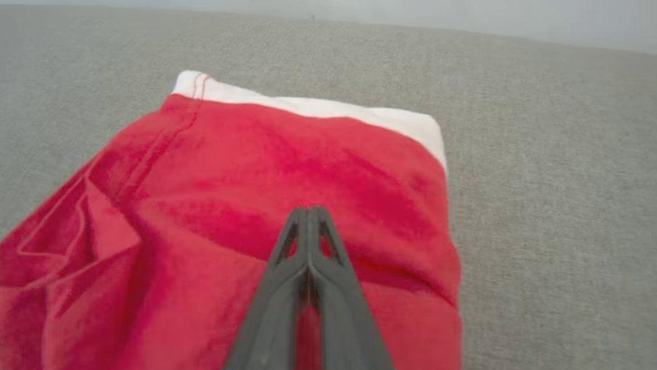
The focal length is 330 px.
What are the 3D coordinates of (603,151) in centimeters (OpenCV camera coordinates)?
(16.8, -2.1, 19.7)

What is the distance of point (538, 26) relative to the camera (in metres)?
0.42

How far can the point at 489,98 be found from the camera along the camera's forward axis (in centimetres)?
22.5

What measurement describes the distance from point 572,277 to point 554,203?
0.04 meters

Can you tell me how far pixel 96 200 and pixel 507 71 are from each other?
273 millimetres

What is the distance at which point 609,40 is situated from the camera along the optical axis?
410 millimetres

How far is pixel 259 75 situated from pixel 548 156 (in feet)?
0.66

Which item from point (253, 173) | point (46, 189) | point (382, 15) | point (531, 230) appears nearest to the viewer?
point (253, 173)

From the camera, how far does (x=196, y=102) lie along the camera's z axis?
0.16 meters

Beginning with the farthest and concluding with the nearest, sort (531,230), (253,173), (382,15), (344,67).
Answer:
(382,15) → (344,67) → (531,230) → (253,173)

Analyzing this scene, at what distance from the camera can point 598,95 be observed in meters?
0.23

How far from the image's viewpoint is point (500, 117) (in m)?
0.21

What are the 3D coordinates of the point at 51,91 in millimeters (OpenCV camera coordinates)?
(-215, -73, 241)

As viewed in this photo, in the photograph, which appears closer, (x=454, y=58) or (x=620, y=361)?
(x=620, y=361)

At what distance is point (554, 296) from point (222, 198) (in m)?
0.16

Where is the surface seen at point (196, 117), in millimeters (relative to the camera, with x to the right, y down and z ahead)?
(-65, -33, 158)

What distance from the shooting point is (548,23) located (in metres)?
0.41

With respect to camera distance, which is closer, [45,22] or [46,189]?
[46,189]

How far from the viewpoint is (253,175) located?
0.14 meters

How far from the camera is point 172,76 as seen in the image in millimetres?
246

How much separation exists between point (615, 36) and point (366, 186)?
0.47 metres

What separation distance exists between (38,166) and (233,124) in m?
0.15
